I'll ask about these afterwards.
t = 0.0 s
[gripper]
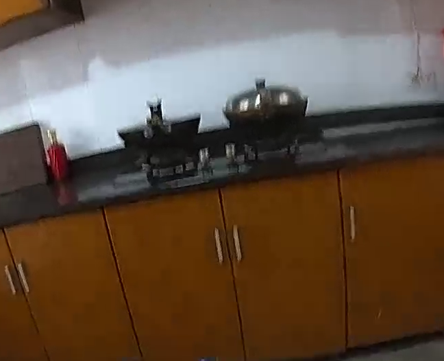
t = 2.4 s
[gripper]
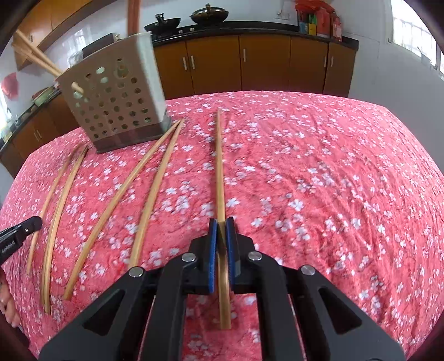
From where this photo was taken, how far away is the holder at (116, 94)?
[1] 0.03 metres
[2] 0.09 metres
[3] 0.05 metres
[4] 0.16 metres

4

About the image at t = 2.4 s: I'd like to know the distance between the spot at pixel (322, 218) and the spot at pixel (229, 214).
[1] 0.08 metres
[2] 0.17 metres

1

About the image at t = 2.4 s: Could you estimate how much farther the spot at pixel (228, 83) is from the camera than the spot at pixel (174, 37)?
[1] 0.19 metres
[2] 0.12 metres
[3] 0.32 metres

3

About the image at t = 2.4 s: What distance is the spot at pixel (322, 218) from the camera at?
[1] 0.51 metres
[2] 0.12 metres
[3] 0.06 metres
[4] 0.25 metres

2

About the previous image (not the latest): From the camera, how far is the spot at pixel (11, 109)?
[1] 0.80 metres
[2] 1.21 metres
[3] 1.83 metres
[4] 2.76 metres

3

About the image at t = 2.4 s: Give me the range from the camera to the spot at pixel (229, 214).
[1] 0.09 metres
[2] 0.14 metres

2

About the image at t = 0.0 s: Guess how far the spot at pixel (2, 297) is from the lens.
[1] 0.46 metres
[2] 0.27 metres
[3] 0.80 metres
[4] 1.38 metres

4

